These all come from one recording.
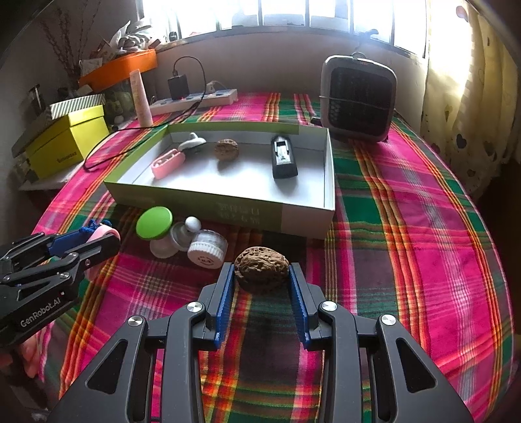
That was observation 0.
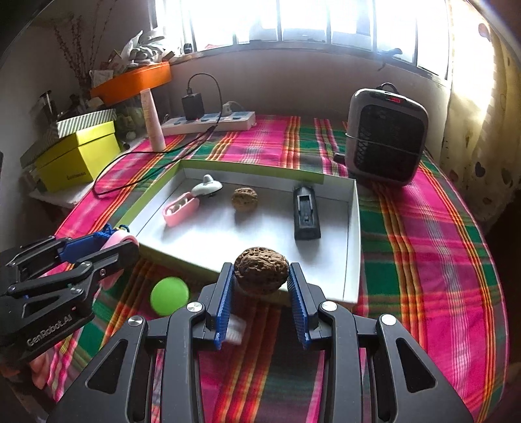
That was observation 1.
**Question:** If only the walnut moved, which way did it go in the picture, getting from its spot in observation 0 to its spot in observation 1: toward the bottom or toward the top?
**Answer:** toward the bottom

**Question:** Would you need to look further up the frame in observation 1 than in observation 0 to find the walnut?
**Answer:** no

